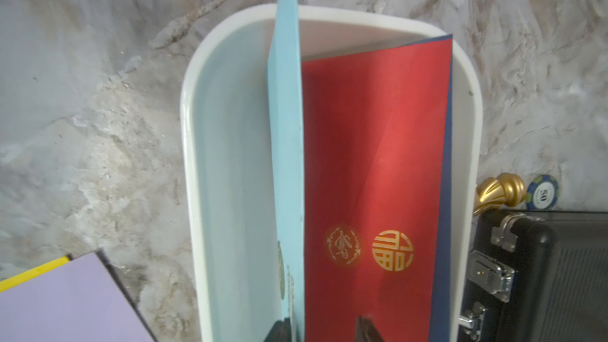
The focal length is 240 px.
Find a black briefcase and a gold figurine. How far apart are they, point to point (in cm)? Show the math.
Black briefcase: at (565, 318), depth ≈ 19.6 cm
Gold figurine: at (498, 191), depth ≈ 21.5 cm
Gap across the image ≈ 10.6 cm
Depth gap = 21.5 - 19.6 = 1.9 cm
Total distance = sqrt(gap across the image^2 + depth gap^2) = sqrt(10.6^2 + 1.9^2) = 10.8 cm
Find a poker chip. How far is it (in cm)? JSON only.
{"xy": [544, 189], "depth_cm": 24.8}
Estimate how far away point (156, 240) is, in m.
0.177
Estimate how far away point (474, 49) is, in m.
0.205
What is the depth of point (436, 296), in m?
0.150
